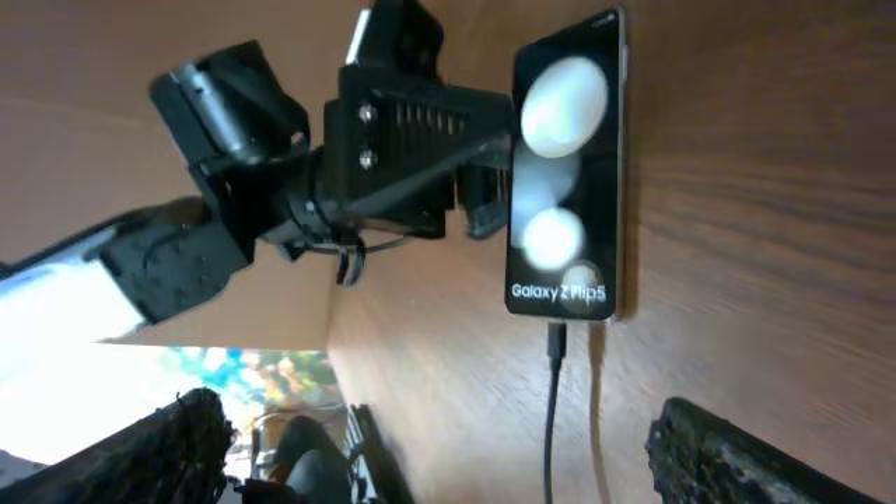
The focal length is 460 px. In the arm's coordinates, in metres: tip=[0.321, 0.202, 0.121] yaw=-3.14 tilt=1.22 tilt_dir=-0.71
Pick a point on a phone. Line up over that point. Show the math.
Phone: pixel (570, 67)
Spot straight below the gripper: (804, 397)
Offset right in the image ~ -0.085 m
Offset up in the image ~ 0.173 m
Image right, in the arm's axes = (cos(yaw), sin(yaw)) = (cos(-3.14), sin(-3.14)) = (-1.000, -0.002)
Image up, in the arm's axes = (-sin(yaw), cos(yaw)) = (0.002, -1.000)
Move = offset right * image right + offset up * image up = -0.085 * (-1.000, -0.002) + 0.173 * (0.002, -1.000) = (0.085, -0.173) m
Target = tip + move = (0.321, 0.202) + (0.085, -0.173) = (0.406, 0.029) m
Length of the move = sqrt(0.085**2 + (-0.173)**2) = 0.193 m
Lined up before moving (within 0.02 m)? 0.193 >= 0.02, so no
